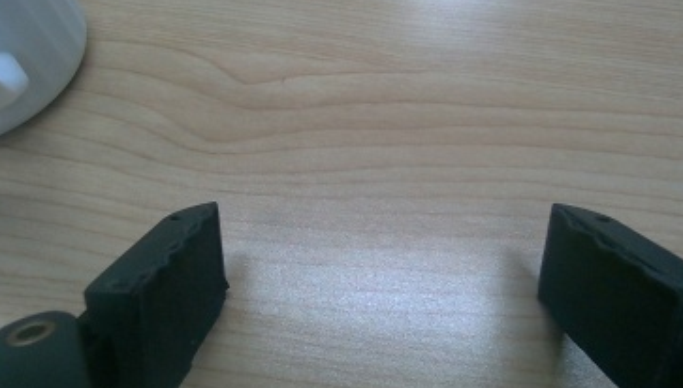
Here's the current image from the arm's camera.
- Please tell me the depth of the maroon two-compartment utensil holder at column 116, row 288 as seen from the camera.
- Not found
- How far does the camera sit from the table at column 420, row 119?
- Roughly 13 centimetres
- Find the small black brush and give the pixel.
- No small black brush in view
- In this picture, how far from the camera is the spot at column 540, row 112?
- Roughly 13 centimetres
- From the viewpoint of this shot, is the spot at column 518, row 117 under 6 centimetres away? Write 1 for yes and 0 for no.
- 0
